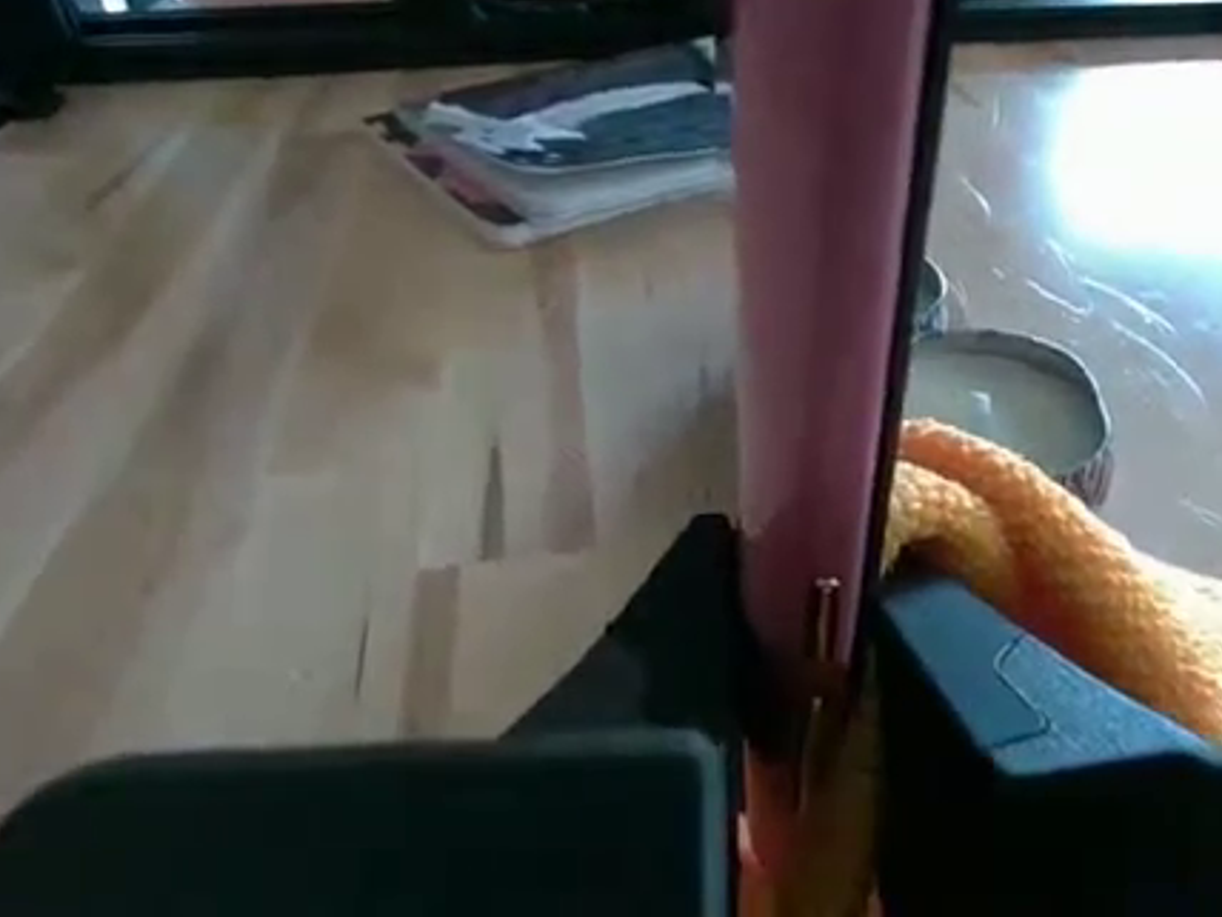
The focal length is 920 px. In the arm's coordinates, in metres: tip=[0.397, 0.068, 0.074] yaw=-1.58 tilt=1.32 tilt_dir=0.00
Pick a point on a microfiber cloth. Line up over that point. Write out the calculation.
Microfiber cloth: at (1172, 632)
Spot straight below the gripper: (785, 907)
Error right in the picture: about 0.036 m
Error up in the picture: about -0.015 m, after correcting for the viewing angle (in raw pixels, the point is above the landing spot)
Picture right, in the arm's axes = (cos(yaw), sin(yaw)) = (cos(-1.58), sin(-1.58)) = (-0.009, -1.000)
Picture up, in the arm's axes = (-sin(yaw), cos(yaw)) = (1.000, -0.009)
Move = error right * picture right + error up * picture up = 0.036 * (-0.009, -1.000) + (-0.015) * (1.000, -0.009) = (-0.015, -0.036) m
New position = tip + move = (0.397, 0.068) + (-0.015, -0.036) = (0.382, 0.032) m
Length of the move = sqrt((-0.015)^2 + (-0.036)^2) = 0.039 m
Lined up already (within 0.02 m)? 0.039 >= 0.02, so no
